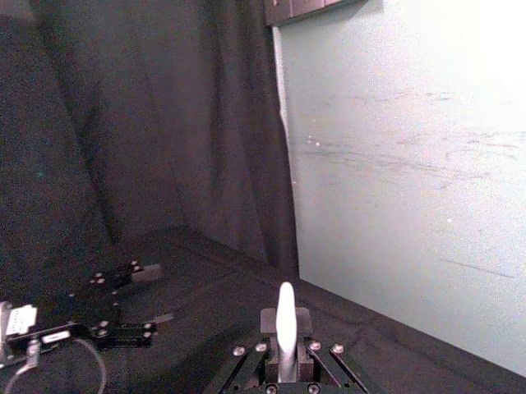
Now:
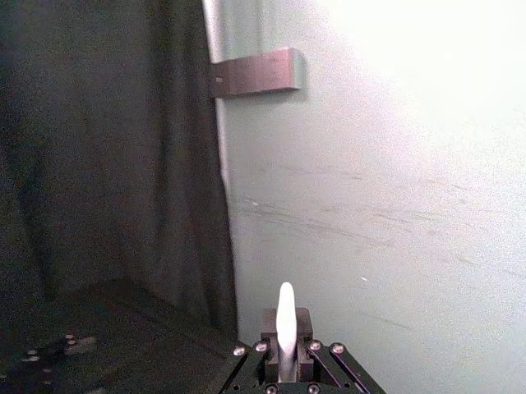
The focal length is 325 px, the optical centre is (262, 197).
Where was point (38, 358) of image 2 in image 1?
[104, 280]
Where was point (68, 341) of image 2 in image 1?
[133, 267]
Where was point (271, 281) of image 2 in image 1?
[336, 228]
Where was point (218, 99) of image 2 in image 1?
[273, 29]
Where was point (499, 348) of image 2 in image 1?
out of view
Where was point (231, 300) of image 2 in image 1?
[293, 250]
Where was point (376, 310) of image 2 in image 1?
[464, 256]
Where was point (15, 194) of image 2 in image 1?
[75, 138]
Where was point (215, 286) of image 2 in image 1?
[276, 236]
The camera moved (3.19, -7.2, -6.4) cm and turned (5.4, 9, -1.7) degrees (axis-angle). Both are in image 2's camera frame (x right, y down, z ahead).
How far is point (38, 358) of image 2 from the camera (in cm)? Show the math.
In image 1: (104, 280)
Lens distortion: small
Without the rotation = (104, 280) rotated by (-5.4, -9, 1.7) degrees = (25, 318)
Shift in y = 318 - 358 = -40 px
Pixels from centre = 318 - 197 = 121 px
Depth = (focal length × move down - pixels from centre × move ahead) / shift = (325 × (-7.2) - 121 × (-6.4)) / (-40) = (-2340 - (-774.4)) / (-40) = -1565.6 / (-40) = 39.1 cm
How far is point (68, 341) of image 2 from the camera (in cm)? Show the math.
In image 1: (133, 267)
Lens distortion: small
Without the rotation = (133, 267) rotated by (-5.4, -9, 1.7) degrees = (62, 302)
Shift in y = 302 - 341 = -39 px
Pixels from centre = 302 - 197 = 105 px
Depth = (focal length × move down - pixels from centre × move ahead) / shift = (325 × (-7.2) - 105 × (-6.4)) / (-39) = (-2340 - (-672)) / (-39) = -1668 / (-39) = 42.8 cm
